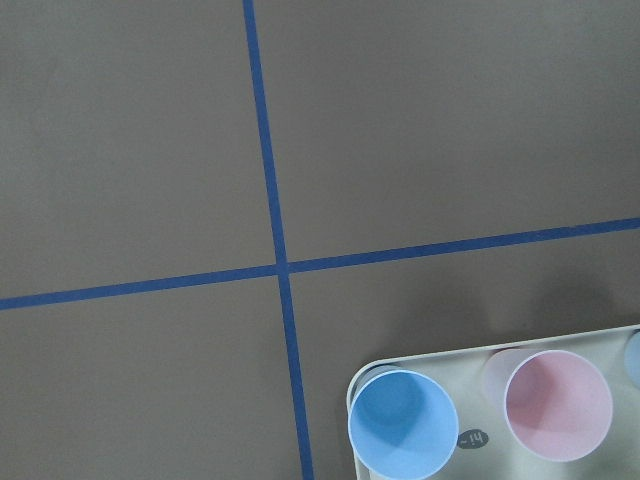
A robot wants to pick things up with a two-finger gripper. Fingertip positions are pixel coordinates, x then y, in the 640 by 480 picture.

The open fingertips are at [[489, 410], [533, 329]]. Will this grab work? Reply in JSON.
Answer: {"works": true}

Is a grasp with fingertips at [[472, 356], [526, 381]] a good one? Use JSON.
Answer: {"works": true}

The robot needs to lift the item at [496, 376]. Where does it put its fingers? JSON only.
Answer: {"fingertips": [[475, 356], [524, 378]]}

